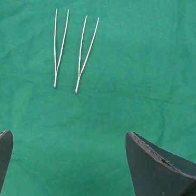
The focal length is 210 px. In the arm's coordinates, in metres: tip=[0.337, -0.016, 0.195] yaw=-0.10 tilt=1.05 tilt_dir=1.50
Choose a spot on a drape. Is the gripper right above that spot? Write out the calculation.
Drape: pixel (146, 62)
Going straight down, the gripper lands at: (79, 142)
Gap right in the picture ≈ 0.106 m
Gap up in the picture ≈ 0.126 m
Picture right, in the arm's axes = (cos(yaw), sin(yaw)) = (cos(-0.10), sin(-0.10)) = (0.995, -0.100)
Picture up, in the arm's axes = (-sin(yaw), cos(yaw)) = (0.100, 0.995)
Move = gap right × picture right + gap up × picture up = 0.106 × (0.995, -0.100) + 0.126 × (0.100, 0.995) = (0.118, 0.115) m
New position = tip + move = (0.337, -0.016) + (0.118, 0.115) = (0.455, 0.099) m
Distance to move = √(0.118² + 0.115²) = 0.165 m
Lined up (within 0.02 m)? 0.165 ≥ 0.02, so no
